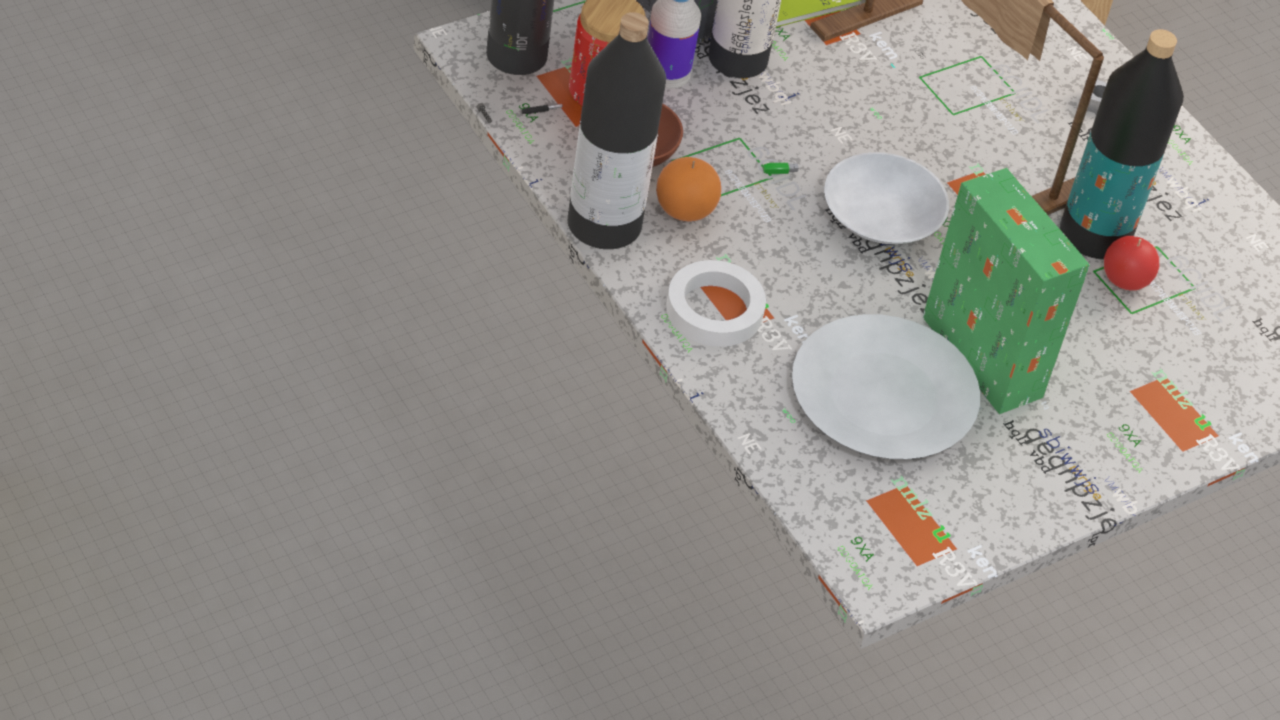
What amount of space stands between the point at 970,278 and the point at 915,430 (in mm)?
179

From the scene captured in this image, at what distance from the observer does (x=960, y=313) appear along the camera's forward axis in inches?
117.09

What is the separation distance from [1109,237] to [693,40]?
1.813 ft

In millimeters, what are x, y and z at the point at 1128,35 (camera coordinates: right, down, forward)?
(868, -577, 4720)

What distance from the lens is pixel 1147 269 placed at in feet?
10.11

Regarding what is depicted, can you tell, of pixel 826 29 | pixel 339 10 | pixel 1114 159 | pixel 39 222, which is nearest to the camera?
pixel 1114 159

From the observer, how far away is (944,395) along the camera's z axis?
9.738 feet

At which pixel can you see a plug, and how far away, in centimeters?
[780, 168], 317.5 centimeters

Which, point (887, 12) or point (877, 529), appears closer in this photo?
point (877, 529)

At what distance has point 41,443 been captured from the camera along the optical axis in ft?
12.60

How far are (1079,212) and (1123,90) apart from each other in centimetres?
19.1

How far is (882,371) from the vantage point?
9.795 feet

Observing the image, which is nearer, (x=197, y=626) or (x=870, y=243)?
(x=870, y=243)

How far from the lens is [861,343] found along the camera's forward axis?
9.855ft

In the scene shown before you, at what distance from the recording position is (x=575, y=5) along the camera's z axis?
10.964 feet

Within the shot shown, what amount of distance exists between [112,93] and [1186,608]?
1.90 meters

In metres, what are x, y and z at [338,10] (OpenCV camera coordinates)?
(-0.514, -0.596, 4.525)

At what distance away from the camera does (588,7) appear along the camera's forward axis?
123.89 inches
